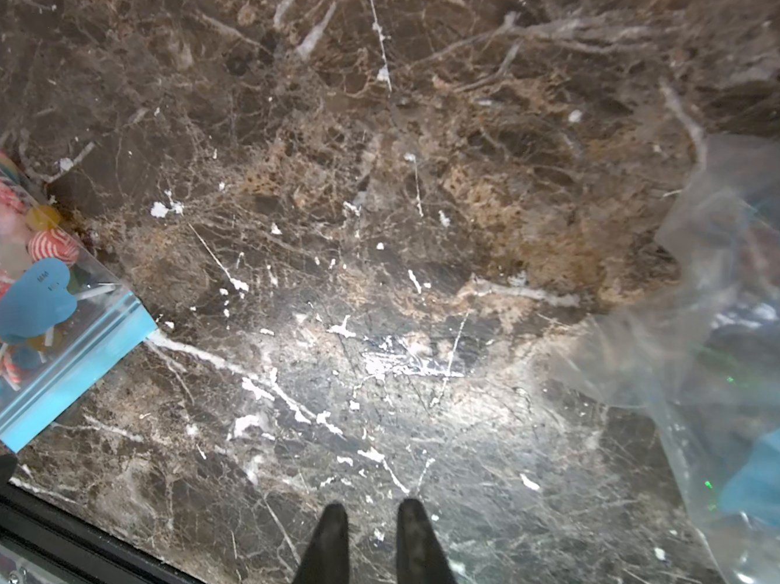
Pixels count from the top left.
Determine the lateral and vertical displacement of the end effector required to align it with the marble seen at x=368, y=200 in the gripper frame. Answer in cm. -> The gripper should go 0.3 cm left and 4.8 cm up.
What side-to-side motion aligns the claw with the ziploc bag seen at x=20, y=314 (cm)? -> Roughly 19.3 cm left.
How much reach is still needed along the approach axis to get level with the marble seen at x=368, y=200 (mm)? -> About 107 mm along the axis.
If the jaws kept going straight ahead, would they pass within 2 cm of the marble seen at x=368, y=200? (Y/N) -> N
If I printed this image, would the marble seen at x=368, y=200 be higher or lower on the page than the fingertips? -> The marble seen at x=368, y=200 is higher in the image.
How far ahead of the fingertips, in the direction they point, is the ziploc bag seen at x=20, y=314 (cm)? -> Estimated 12.3 cm.
